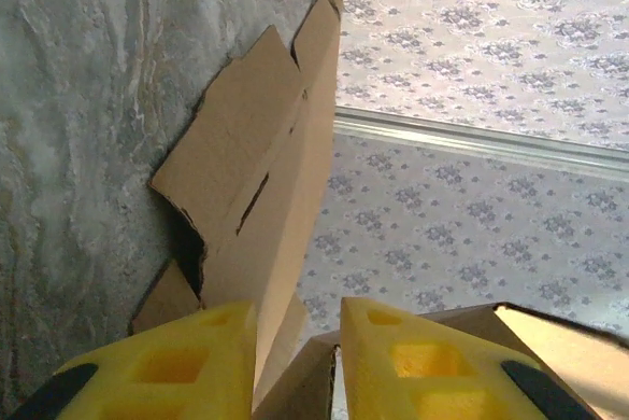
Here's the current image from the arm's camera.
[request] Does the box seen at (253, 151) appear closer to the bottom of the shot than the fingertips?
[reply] No.
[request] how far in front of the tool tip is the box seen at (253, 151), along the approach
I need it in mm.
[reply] 165mm ahead.
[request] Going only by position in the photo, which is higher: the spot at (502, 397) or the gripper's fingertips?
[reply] In the photo, the gripper's fingertips appear higher than the spot at (502, 397).
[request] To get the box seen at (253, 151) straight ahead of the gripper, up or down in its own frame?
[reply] It's down in the gripper's frame.
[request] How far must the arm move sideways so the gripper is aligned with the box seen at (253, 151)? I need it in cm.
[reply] From here, 2.6cm to the left.
